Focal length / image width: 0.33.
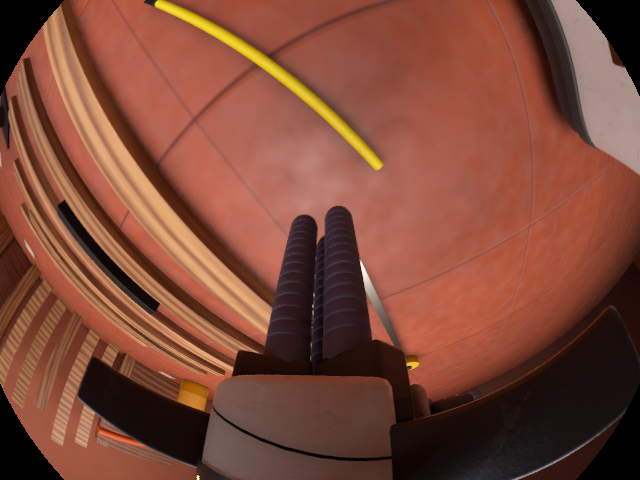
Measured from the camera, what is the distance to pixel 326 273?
3.41 inches

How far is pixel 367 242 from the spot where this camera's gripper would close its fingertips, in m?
0.225

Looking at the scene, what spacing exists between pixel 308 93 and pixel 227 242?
0.280 metres

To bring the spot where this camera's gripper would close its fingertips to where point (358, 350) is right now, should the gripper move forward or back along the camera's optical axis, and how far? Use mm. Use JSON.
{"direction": "back", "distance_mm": 90}

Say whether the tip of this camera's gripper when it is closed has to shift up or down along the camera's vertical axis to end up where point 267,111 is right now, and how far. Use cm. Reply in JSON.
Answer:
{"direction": "up", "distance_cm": 15.3}

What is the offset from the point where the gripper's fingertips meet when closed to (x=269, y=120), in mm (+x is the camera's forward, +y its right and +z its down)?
(96, -68, -143)

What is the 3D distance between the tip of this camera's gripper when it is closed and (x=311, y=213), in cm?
18.3

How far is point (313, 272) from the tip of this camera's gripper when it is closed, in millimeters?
50

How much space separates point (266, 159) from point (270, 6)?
0.219 metres

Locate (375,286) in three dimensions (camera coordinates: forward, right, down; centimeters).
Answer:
(42.0, 11.5, 9.6)

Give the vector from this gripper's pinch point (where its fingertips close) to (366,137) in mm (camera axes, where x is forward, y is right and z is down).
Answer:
(108, 58, -123)

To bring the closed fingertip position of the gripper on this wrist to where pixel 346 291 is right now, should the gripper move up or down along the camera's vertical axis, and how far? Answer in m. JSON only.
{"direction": "down", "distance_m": 0.029}

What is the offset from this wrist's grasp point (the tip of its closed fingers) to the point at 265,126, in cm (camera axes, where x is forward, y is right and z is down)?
(10.1, -7.4, -13.7)

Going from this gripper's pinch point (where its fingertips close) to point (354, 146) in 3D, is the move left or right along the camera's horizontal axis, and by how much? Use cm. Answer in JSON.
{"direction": "right", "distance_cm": 4.0}

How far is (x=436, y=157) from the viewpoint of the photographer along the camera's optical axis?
25.6 cm

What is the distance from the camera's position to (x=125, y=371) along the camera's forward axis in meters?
1.165

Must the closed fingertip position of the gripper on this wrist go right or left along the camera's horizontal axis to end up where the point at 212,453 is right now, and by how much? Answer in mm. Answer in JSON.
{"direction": "left", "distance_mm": 26}

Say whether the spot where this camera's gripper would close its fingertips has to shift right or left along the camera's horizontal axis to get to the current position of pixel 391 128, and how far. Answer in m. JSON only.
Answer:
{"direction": "right", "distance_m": 0.090}

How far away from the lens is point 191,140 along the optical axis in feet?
0.807

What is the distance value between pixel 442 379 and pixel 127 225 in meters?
1.732
